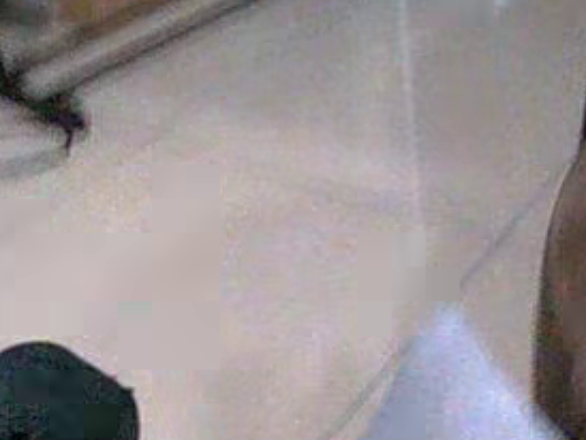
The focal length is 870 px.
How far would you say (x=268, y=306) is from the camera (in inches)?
36.66

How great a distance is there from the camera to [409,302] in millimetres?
897

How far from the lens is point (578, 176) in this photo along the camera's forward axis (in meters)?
0.429

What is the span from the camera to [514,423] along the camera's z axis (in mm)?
328

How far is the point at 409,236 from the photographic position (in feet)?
3.236

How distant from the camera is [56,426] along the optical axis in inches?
3.12

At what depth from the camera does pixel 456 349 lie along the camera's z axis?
14.67 inches

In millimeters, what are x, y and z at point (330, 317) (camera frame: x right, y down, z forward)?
(39, 102, 899)

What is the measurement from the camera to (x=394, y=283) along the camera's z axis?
0.925m

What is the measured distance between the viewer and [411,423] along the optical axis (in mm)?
351
